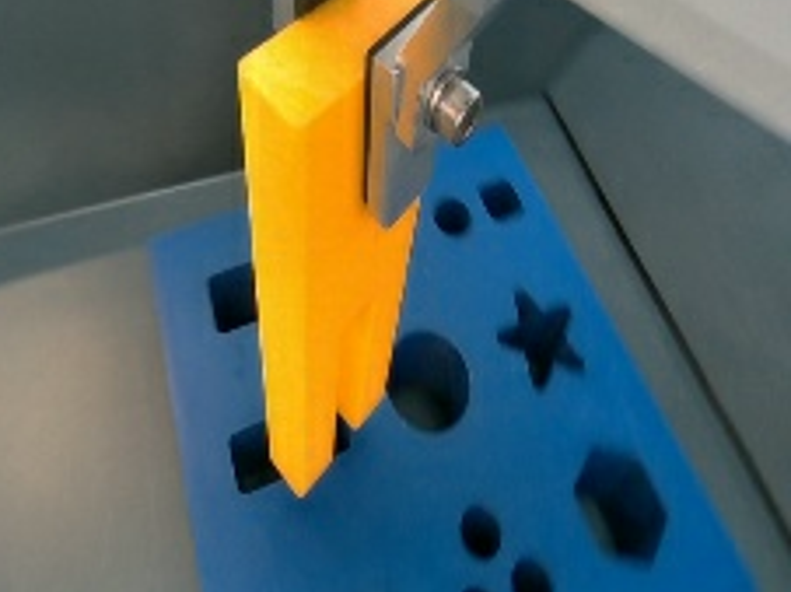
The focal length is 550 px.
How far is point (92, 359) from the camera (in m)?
0.327
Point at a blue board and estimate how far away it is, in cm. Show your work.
Pixel: (523, 523)
Edge pixels: (194, 528), (641, 386)
Size in pixels = √((641 − 194)² + (528 − 386)²) = 469 px
True size ≈ 22.6 cm
Distance = focal length × true size ÷ size in pixels = 550 × 22.6 ÷ 469 = 26.5 cm
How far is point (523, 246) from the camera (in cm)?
31.5
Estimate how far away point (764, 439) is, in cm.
30.6
